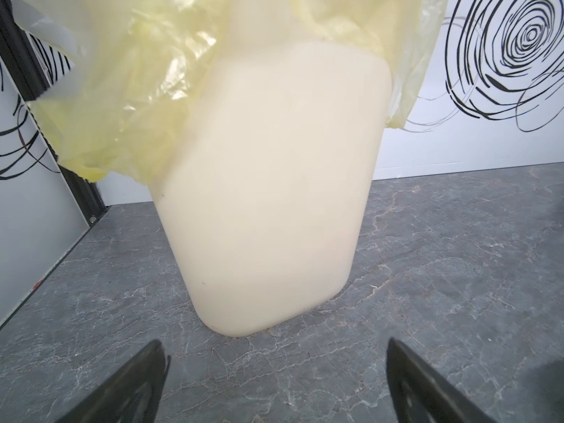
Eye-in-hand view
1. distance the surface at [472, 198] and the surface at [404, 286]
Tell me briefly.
28.0 centimetres or so.
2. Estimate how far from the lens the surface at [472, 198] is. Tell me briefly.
It's 44.2 centimetres away.
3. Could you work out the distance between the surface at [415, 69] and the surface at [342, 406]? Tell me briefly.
It comes to 23.6 centimetres.
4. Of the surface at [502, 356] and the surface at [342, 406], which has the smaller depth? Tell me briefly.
Closer: the surface at [342, 406]
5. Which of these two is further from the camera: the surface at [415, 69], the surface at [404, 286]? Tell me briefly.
the surface at [404, 286]
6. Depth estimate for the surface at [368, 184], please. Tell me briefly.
It's roughly 19.7 centimetres from the lens.
